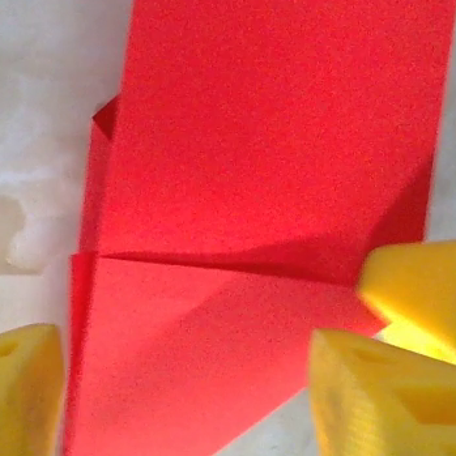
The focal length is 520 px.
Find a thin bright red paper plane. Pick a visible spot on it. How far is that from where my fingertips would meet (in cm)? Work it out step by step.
Where the fingertips would meet: pixel (186, 352), depth: about 9.4 cm
Thin bright red paper plane: pixel (261, 153), depth: about 13.9 cm
Forward = object depth - fingertip depth = 13.9 - 9.4 = 4.5 cm
Right of the fingertips: about 2.1 cm
Down from the fingertips: about -3.7 cm
Total distance = sqrt(forward^2 + right^2 + down^2) = sqrt(4.5^2 + 2.1^2 + (-3.7)^2) = 6.2 cm
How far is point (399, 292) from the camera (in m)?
0.139
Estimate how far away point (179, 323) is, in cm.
13.7
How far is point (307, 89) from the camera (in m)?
0.141
